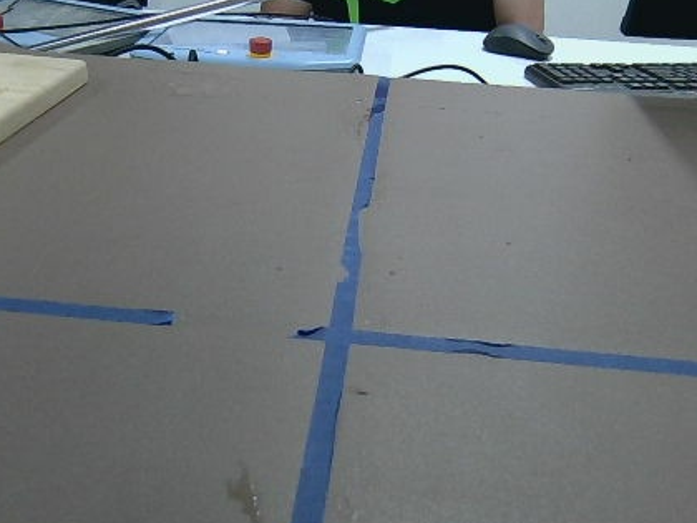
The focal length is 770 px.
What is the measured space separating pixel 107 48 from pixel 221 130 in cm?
57.7

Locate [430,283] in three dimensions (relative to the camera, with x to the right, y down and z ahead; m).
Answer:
(0.039, 0.010, 0.369)

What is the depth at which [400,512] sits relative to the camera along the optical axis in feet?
0.79

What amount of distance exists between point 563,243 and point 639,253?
0.04 meters

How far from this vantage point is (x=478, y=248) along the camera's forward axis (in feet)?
1.33

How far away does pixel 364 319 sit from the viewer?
338 millimetres

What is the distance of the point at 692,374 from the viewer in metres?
0.32

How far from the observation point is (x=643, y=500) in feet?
0.83

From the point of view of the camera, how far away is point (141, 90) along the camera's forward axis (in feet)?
1.99

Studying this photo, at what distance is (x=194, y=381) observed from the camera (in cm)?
29.1

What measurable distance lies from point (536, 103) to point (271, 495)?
47.6cm

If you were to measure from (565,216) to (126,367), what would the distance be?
266mm

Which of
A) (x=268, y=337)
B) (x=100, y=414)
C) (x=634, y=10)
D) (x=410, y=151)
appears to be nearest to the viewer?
(x=100, y=414)

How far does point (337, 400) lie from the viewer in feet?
0.94

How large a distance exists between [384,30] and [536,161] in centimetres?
83.7

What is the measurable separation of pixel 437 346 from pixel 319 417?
0.229 ft

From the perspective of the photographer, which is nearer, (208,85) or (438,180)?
(438,180)

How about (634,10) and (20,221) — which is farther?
(634,10)

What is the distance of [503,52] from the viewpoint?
119.6cm

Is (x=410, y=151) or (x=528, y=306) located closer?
(x=528, y=306)

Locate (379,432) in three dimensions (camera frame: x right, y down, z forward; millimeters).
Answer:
(11, 61, 272)

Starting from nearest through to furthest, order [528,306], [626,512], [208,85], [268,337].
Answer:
[626,512]
[268,337]
[528,306]
[208,85]

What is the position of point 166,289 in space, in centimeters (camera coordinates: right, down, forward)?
(-8.3, 1.3, 34.8)
